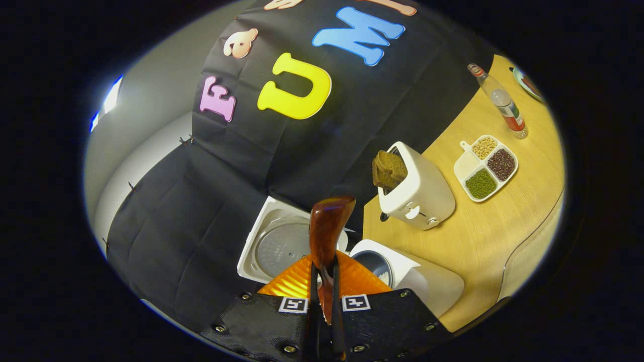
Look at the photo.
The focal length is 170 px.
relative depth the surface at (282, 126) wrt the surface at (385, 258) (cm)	50.1
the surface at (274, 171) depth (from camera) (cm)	97.1
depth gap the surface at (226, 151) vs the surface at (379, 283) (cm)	91.6
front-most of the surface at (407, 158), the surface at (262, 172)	surface at (407, 158)
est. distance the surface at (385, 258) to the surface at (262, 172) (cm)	93.6
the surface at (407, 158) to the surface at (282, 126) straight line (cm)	63.2
